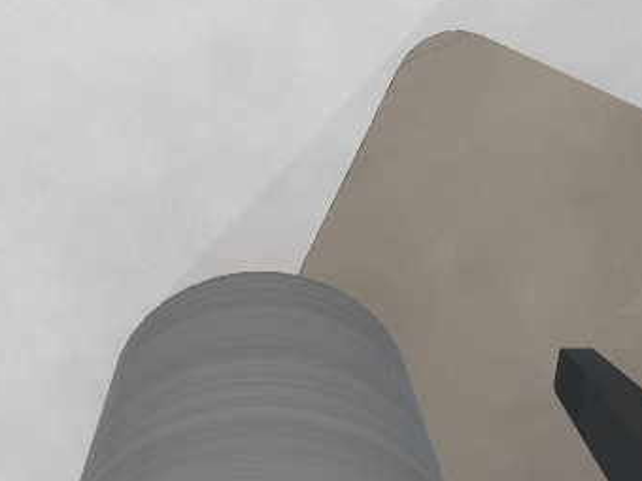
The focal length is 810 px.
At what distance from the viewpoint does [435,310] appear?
0.209 m

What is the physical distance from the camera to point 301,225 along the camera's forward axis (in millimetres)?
199

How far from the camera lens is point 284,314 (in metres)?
0.180

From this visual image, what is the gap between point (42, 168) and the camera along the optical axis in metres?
0.189

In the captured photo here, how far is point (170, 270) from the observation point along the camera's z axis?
0.659 ft

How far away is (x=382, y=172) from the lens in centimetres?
19.5

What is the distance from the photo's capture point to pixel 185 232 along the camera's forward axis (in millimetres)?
198

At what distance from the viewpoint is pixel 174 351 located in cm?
17.0
